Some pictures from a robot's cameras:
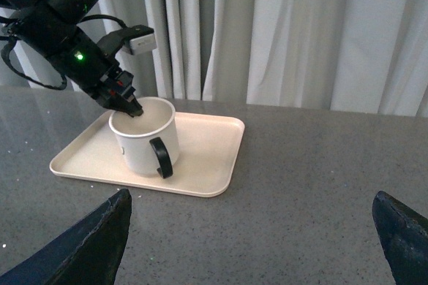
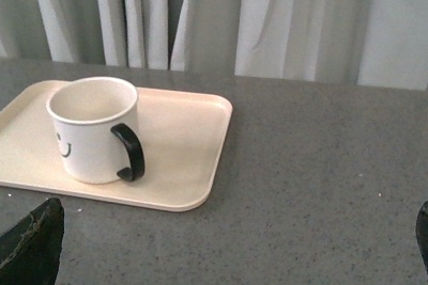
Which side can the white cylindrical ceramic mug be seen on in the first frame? left
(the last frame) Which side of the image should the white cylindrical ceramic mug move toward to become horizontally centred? right
